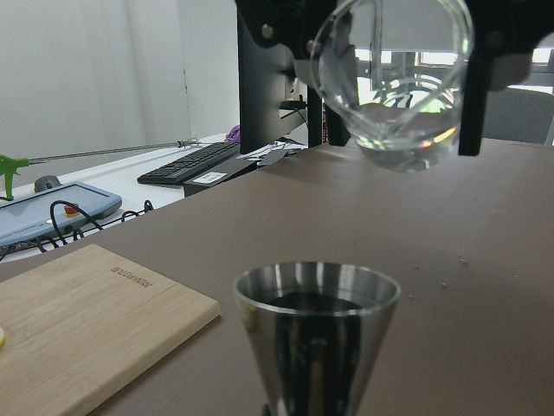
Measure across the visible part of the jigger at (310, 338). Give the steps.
Actual span ≈ 3.7 cm
Edge pixels: (249, 338), (382, 338)
Apparent span = 382 - 249 = 133 px
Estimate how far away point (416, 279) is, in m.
0.485
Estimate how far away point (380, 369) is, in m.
0.354
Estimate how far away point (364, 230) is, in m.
0.613
